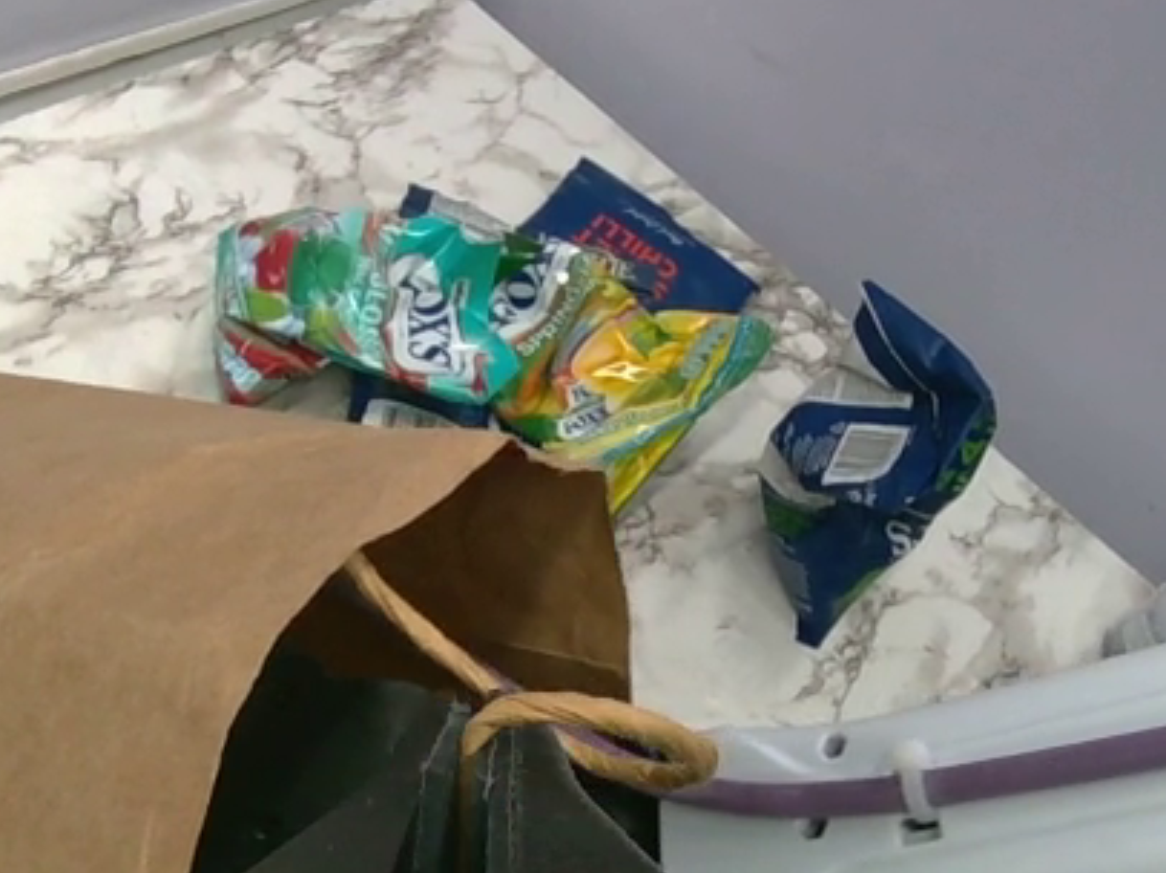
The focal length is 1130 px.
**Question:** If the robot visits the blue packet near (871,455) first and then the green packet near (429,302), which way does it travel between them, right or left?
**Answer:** left

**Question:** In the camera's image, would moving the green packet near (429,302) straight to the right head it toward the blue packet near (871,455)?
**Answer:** yes

